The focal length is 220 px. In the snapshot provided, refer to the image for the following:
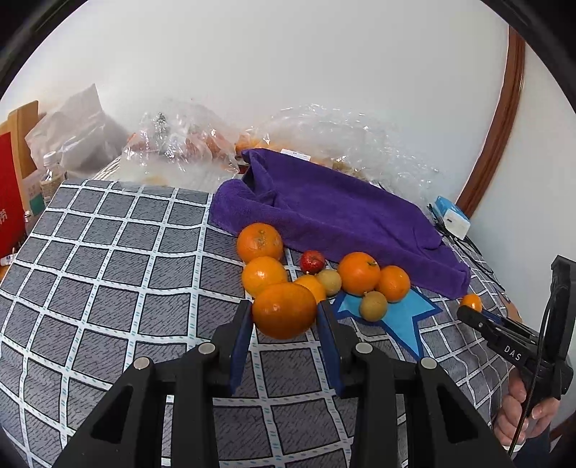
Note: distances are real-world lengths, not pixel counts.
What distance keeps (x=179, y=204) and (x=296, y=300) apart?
0.592ft

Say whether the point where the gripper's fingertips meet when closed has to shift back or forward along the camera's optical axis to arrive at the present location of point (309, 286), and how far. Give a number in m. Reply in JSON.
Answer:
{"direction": "forward", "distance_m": 0.031}

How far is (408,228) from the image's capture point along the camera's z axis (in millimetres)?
368

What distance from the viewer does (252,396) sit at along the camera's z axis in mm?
109

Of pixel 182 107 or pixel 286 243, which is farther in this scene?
pixel 182 107

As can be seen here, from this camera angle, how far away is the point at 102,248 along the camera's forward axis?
148 millimetres

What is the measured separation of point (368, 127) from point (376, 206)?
22.3cm

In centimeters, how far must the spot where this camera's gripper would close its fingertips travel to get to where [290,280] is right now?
6.3

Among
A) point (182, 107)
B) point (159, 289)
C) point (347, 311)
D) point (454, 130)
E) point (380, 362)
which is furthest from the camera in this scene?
point (454, 130)

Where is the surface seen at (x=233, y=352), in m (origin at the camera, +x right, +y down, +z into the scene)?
(-0.019, 0.038, 0.075)

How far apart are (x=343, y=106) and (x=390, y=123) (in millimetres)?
133

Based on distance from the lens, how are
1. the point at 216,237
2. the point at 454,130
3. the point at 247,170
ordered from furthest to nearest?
the point at 454,130
the point at 247,170
the point at 216,237

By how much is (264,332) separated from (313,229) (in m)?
0.122

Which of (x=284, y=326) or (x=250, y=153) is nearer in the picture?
(x=284, y=326)

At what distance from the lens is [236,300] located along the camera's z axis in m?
0.162

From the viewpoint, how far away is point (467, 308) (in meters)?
0.180

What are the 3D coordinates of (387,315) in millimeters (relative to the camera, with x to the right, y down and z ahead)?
(101, 65, 195)

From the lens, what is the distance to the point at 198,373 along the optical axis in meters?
0.062

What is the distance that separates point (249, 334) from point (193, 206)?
0.573 feet

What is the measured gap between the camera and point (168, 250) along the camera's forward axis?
17.5 cm

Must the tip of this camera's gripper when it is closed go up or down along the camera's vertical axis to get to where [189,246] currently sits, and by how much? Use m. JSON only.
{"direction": "up", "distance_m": 0.037}

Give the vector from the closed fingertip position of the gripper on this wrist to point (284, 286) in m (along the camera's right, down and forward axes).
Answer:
(0.000, -0.016, -0.017)

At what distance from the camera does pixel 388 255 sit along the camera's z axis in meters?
0.219

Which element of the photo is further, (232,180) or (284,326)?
(232,180)

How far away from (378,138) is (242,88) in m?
0.337

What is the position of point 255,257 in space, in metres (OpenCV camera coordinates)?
(-0.024, 0.007, 0.179)

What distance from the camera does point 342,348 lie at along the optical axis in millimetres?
77
